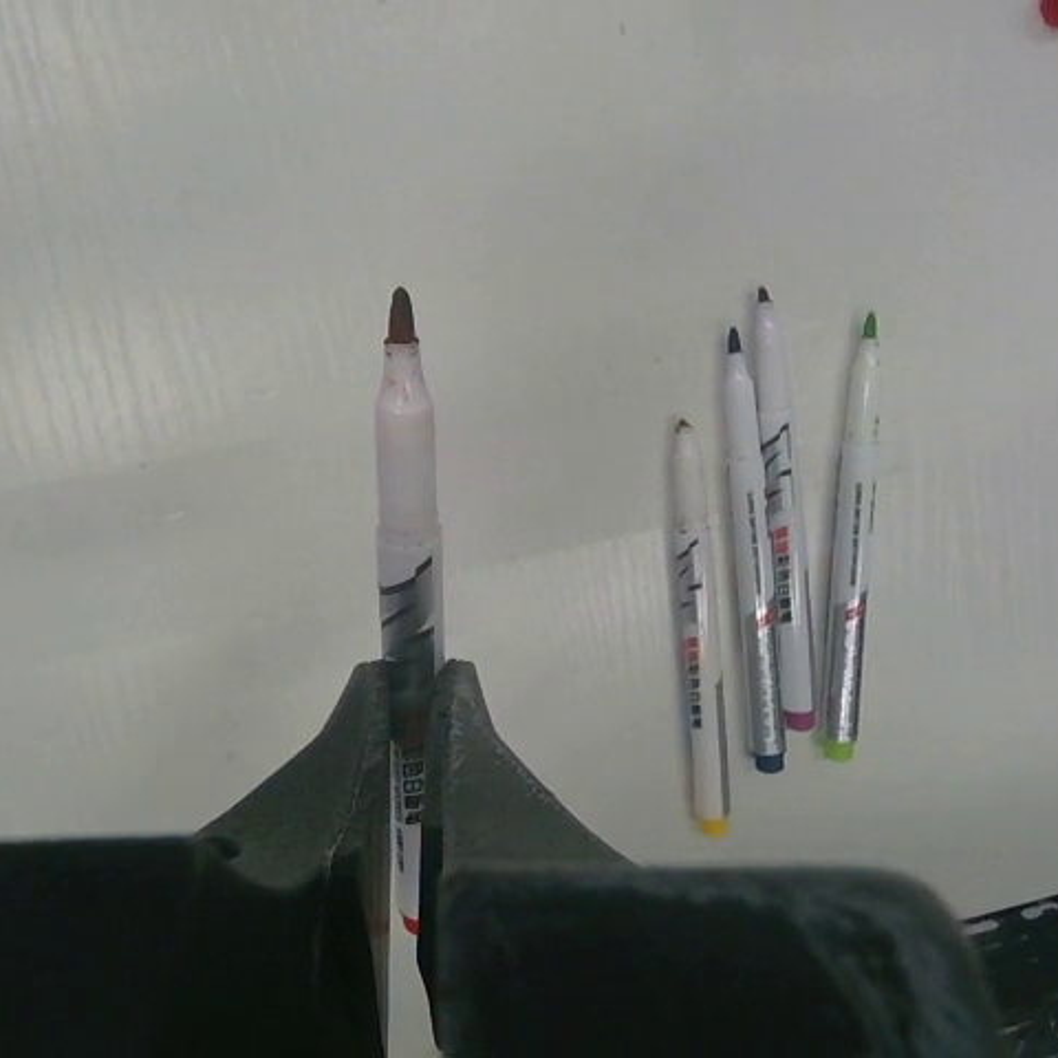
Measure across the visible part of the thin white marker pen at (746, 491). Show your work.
True span ≈ 13.5 cm
Edge pixels: (734, 329), (769, 773)
Span in the image = √((769 - 734)² + (773 - 329)²) = 445 px
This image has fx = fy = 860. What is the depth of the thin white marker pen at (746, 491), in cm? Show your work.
Depth = focal length × true span / span in the image = 860 × 13.5 / 445 = 26.1 cm
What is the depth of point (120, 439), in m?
0.223
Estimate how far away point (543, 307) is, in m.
0.228
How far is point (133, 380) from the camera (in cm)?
22.0
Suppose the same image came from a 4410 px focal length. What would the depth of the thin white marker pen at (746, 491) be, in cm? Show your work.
Depth = focal length × true span / span in the image = 4410 × 13.5 / 445 = 133.8 cm
